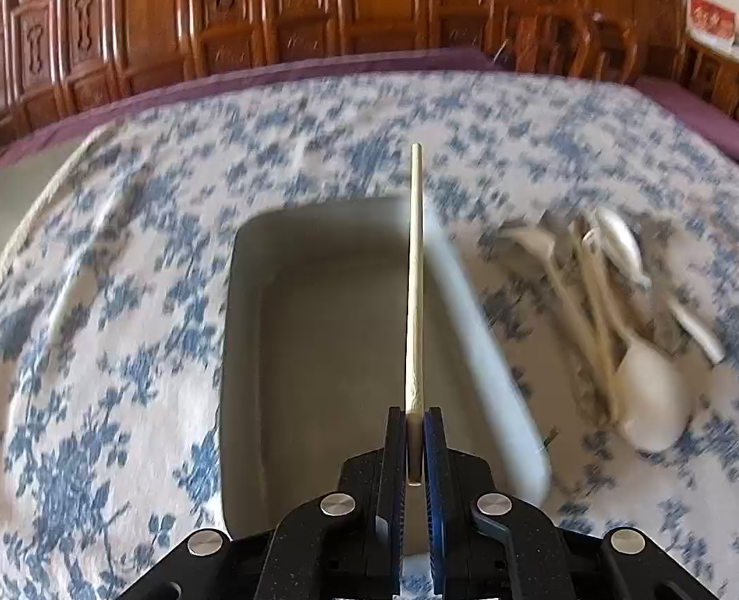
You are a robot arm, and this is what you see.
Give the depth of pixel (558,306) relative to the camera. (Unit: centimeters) About 26.9 centimeters
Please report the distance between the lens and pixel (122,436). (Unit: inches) About 8.4 inches
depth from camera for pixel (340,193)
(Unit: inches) About 14.4 inches
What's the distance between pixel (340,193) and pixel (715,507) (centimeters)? About 36.5 centimeters
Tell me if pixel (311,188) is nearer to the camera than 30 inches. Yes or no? Yes
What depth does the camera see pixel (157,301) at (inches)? About 11.4 inches
